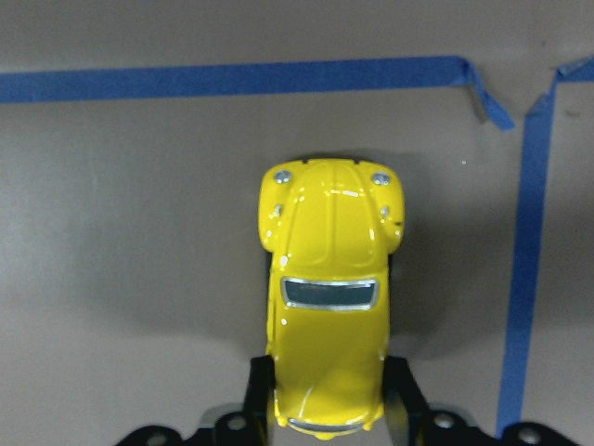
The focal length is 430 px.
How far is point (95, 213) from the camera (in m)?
0.160
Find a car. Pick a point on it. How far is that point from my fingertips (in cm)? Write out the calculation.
Where the fingertips would meet: at (332, 379), depth ≈ 16.0 cm
Car: at (330, 214), depth ≈ 13.6 cm
Forward = object depth - fingertip depth = 13.6 - 16.0 = -2.4 cm
Right of the fingertips ≈ -0.2 cm
Down from the fingertips ≈ -6.1 cm
Straight-line distance = sqrt(forward^2 + right^2 + down^2) = sqrt((-2.4)^2 + (-0.2)^2 + (-6.1)^2) = 6.6 cm
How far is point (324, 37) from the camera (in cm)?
14.5
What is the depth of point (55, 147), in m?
0.154
